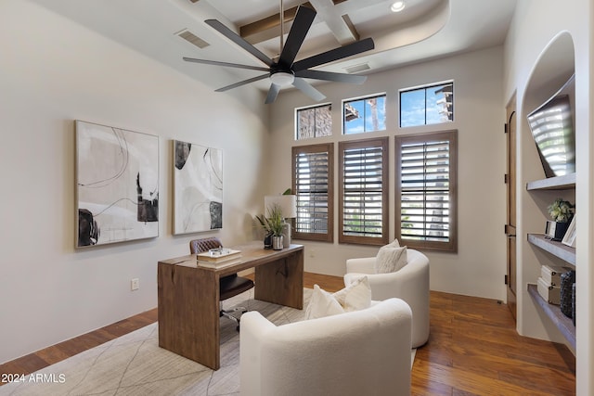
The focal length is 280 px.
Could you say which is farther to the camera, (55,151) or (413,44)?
(413,44)

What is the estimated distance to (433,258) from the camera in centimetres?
396

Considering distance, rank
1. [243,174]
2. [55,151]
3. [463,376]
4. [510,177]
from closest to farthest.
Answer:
1. [463,376]
2. [55,151]
3. [510,177]
4. [243,174]

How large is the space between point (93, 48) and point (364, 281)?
332 centimetres

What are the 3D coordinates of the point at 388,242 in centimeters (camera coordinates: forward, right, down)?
(425, 140, 68)

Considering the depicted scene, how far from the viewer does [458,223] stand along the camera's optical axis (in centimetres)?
380

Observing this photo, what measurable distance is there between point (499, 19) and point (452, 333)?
133 inches

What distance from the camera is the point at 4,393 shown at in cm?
187

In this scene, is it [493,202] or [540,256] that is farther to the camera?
[493,202]

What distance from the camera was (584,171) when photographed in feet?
4.60

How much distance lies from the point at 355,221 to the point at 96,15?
4.09 metres

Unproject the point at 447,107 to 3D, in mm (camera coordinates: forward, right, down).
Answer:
(3938, 2145, -1293)

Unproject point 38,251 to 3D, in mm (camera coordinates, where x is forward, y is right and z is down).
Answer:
(2387, -2228, 464)

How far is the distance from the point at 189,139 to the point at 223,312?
7.41ft

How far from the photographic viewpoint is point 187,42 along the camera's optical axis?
3.54 metres

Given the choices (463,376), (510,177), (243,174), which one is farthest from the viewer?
(243,174)

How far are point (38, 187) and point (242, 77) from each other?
317cm

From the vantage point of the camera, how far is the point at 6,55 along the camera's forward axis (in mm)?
2209

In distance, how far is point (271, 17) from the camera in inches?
136

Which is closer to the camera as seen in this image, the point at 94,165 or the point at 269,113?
the point at 94,165

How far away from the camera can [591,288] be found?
1336 millimetres

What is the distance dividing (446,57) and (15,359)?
18.7 feet

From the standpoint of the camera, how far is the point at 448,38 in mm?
3373
